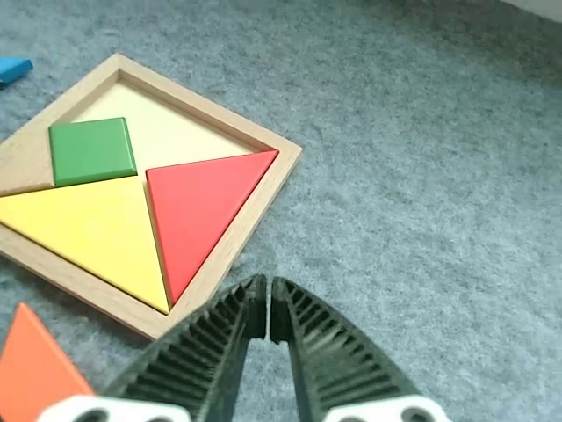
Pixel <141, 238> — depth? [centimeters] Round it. The depth is 17 cm.
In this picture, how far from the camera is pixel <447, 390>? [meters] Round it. Somewhere near 0.17 m.
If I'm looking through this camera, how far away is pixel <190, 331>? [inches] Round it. 4 in or so.
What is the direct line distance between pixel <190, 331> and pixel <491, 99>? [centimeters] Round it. That's roughly 28 cm.
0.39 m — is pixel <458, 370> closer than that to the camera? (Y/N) Y
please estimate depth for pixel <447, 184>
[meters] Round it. Its depth is about 0.24 m.
